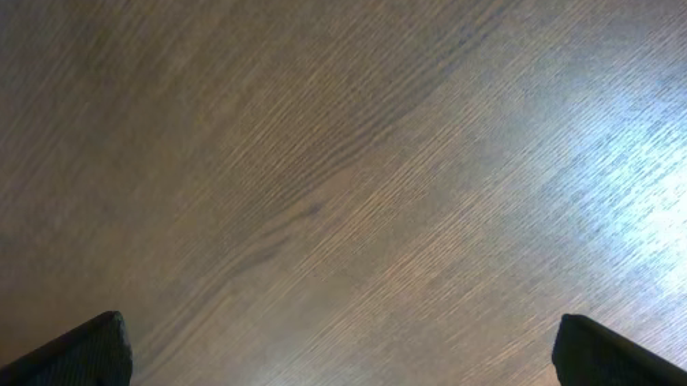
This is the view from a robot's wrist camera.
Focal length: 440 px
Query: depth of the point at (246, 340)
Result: 36.1 centimetres
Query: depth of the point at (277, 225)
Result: 32.7 centimetres
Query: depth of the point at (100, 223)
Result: 33.6 centimetres
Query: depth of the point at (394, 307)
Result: 34.2 centimetres
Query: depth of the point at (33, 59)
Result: 30.0 centimetres
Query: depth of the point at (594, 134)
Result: 28.9 centimetres
